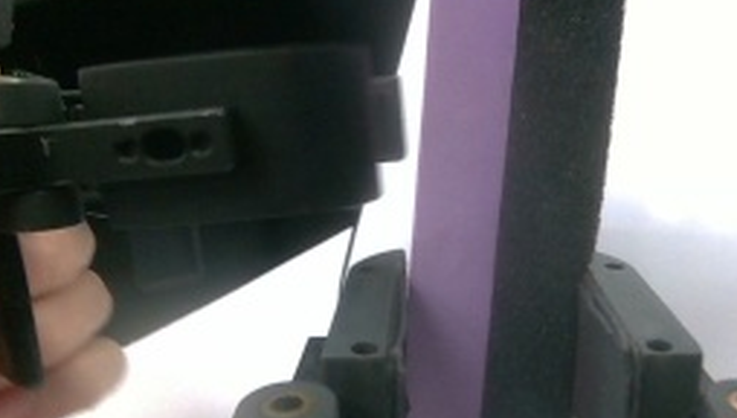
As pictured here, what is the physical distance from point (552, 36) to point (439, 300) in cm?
3.9

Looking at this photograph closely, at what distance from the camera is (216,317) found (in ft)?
1.532

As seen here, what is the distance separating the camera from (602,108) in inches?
3.42

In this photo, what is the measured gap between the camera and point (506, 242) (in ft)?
0.290

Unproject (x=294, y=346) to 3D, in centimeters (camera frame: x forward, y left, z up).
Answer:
(37.7, 4.3, -8.3)

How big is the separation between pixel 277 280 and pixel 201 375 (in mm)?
126

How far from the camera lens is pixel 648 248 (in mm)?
188

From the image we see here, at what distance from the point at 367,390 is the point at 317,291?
1.239 ft

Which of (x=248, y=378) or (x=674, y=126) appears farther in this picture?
(x=248, y=378)

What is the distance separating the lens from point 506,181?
0.286 ft

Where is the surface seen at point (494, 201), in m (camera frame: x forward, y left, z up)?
(0.088, -0.018, 0.001)

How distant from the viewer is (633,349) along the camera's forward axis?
7.1 centimetres

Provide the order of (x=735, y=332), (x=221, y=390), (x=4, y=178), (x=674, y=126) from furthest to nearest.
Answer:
(x=221, y=390) → (x=674, y=126) → (x=735, y=332) → (x=4, y=178)

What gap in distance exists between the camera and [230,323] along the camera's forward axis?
0.445 metres

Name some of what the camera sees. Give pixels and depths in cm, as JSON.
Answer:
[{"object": "eraser", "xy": [500, 207], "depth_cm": 8.8}]

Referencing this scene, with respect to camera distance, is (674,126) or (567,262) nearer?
(567,262)

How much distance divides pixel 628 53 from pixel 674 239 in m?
0.072

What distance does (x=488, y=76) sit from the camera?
0.279 feet
